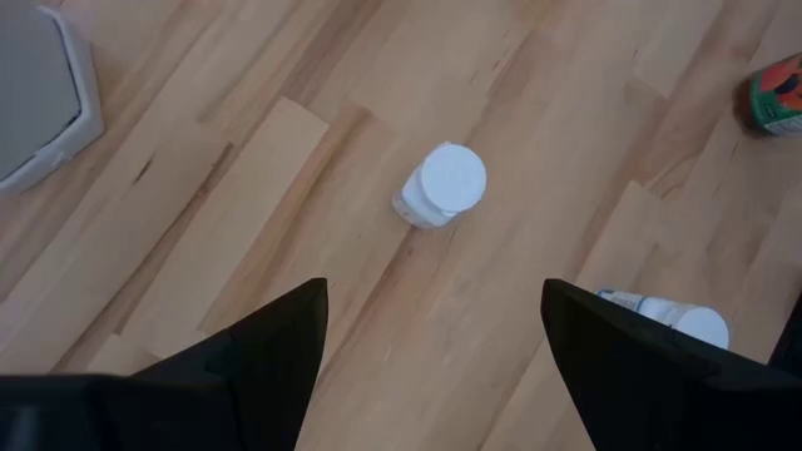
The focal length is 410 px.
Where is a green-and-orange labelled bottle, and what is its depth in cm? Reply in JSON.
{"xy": [767, 104], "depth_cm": 33.2}
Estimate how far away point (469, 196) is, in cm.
23.4
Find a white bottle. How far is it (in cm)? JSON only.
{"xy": [441, 193], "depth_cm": 23.2}
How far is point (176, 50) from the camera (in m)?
0.29
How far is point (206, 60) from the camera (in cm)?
29.4
